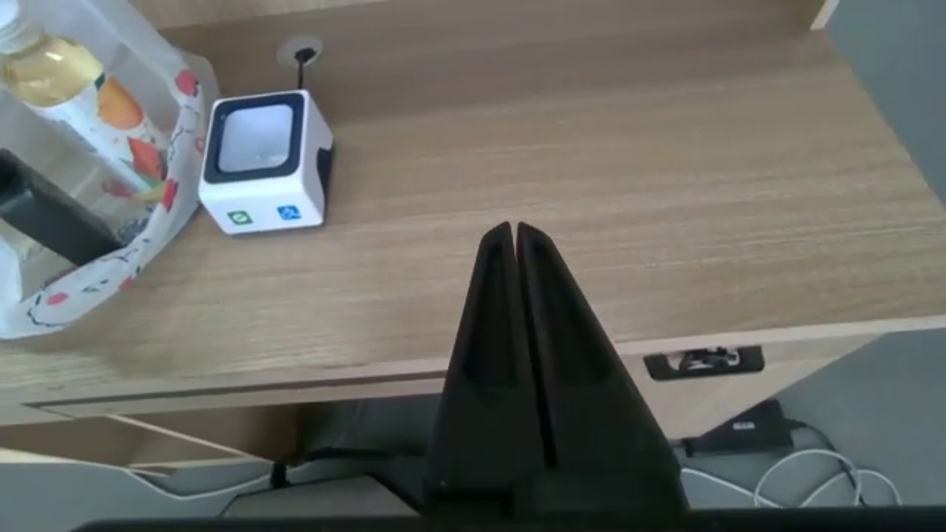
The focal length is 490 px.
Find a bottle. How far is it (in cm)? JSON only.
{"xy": [61, 74], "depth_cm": 37.2}
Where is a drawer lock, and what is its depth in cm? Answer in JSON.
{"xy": [707, 359], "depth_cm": 42.8}
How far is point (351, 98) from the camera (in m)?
0.51
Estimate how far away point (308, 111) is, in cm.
42.3
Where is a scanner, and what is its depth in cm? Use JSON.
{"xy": [265, 163], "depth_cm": 40.0}
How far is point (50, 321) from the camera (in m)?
0.39
